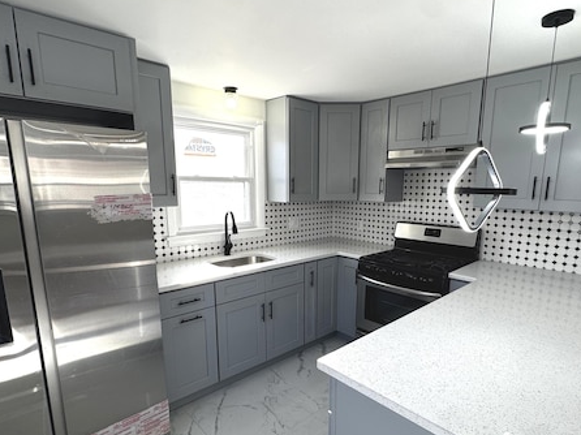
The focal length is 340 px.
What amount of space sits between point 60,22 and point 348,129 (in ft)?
7.32

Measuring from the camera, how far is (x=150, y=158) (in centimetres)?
223

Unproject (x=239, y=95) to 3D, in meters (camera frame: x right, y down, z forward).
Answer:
(-0.43, -1.02, 3.00)

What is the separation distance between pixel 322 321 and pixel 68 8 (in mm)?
2724

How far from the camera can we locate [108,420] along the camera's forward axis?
1712 mm

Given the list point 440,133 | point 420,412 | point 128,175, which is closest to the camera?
point 420,412

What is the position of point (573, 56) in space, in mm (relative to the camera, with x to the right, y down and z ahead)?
(1664, -934, 1987)

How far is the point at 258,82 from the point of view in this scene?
2.63 metres

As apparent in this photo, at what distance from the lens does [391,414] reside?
1.05 metres

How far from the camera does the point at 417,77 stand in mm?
2453

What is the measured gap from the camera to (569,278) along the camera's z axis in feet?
7.14

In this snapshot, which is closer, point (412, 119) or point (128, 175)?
point (128, 175)

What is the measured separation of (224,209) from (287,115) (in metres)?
0.99

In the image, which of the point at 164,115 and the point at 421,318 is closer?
the point at 421,318

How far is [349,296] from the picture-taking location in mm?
3063

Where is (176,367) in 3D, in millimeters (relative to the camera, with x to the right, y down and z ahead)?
(-756, 1008, 2198)

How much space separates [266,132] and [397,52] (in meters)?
1.49

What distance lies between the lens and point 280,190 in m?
3.12

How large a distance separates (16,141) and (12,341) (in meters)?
0.83

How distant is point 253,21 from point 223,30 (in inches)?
7.7

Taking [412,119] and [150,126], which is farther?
[412,119]

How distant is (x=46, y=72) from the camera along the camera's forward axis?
5.45ft

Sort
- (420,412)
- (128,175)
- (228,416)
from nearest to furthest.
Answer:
(420,412) → (128,175) → (228,416)
